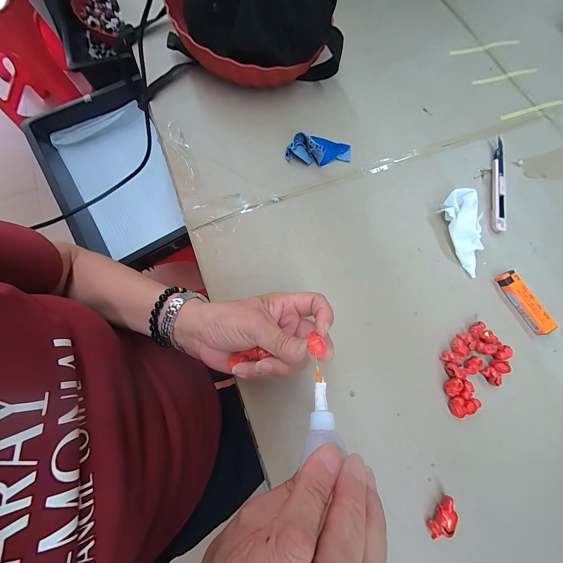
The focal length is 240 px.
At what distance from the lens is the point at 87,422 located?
18.7 cm

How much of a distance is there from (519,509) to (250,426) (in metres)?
0.28

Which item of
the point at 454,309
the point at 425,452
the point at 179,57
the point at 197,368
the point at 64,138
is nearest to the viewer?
the point at 425,452

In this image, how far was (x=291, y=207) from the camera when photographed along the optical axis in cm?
33.0

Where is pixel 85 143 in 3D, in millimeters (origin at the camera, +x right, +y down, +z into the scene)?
(-500, -354, 626)

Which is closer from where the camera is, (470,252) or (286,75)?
(470,252)

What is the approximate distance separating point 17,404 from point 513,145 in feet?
2.07

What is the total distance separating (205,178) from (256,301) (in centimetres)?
21.5

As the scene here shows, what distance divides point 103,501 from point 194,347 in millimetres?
121

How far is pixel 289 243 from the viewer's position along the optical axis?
0.31 m

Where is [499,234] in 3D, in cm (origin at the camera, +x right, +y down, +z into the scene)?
(29.6, -6.4, 33.2)

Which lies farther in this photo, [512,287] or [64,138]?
[64,138]

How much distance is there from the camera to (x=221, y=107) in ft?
1.26

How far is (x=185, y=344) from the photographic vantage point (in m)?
0.24

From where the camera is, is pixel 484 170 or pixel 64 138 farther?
pixel 64 138

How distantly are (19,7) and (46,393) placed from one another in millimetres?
1386

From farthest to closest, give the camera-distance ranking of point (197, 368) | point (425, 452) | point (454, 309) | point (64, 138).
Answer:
point (64, 138) > point (197, 368) > point (454, 309) > point (425, 452)

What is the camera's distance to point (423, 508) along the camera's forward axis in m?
0.24

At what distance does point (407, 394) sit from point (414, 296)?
113mm

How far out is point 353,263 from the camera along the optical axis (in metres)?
0.30

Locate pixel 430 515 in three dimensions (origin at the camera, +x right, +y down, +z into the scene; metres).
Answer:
(0.147, 0.230, 0.241)

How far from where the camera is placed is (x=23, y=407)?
15.2cm

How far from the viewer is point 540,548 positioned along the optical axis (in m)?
0.24
